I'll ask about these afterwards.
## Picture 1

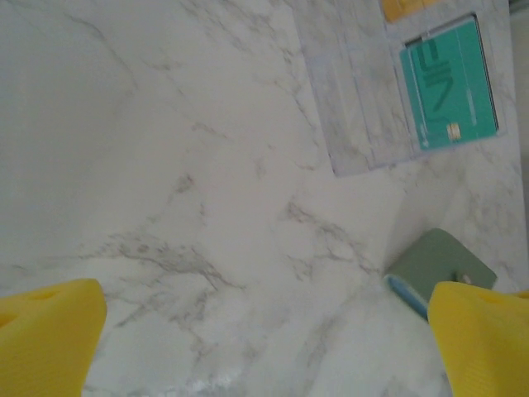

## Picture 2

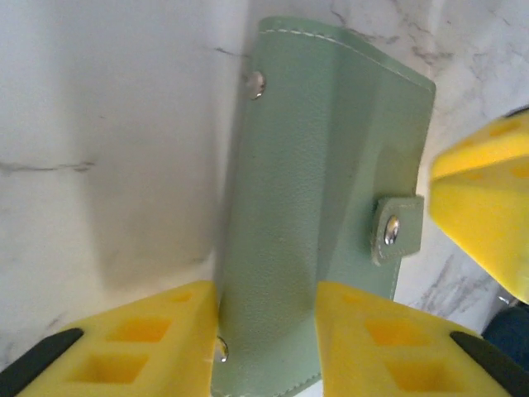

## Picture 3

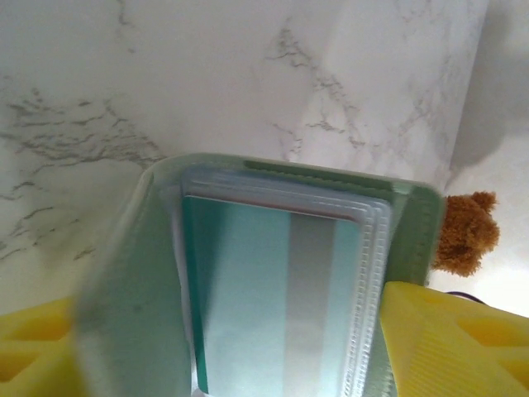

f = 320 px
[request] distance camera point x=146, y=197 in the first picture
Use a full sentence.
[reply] Measured from the camera, point x=146, y=197 in the first picture is 181 mm away.
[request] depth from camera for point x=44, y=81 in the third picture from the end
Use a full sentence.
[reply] Point x=44, y=81 in the third picture from the end has a depth from the camera of 156 mm.
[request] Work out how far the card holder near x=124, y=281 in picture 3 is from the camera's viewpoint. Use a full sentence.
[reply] The card holder near x=124, y=281 in picture 3 is at a depth of 79 mm.
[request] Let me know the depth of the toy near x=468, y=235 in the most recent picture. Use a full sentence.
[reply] Looking through the camera, the toy near x=468, y=235 in the most recent picture is about 428 mm away.
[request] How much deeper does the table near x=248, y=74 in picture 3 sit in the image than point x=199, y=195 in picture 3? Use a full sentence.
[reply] Along the depth axis, the table near x=248, y=74 in picture 3 lies beyond point x=199, y=195 in picture 3 by 33 mm.
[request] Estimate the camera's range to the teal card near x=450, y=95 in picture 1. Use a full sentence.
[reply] Looking through the camera, the teal card near x=450, y=95 in picture 1 is about 249 mm away.
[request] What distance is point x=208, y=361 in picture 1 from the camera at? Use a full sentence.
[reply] Point x=208, y=361 in picture 1 has a depth from the camera of 195 mm.
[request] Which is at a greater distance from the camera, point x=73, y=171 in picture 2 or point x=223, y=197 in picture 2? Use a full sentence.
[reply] Of point x=73, y=171 in picture 2 and point x=223, y=197 in picture 2, the one with the larger depth is point x=223, y=197 in picture 2.
